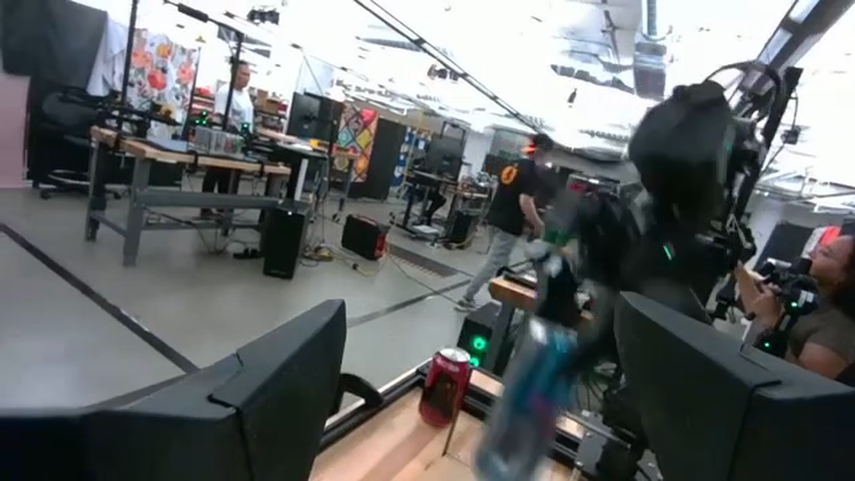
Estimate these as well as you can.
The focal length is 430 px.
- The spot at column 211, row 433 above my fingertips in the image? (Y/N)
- N
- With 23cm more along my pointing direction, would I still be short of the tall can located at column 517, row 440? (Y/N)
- N
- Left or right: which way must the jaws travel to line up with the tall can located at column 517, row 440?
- Right
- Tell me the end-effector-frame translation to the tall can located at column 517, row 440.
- 5.8cm right / 20.4cm down / 16.8cm forward
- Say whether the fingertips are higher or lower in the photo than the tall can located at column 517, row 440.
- Higher
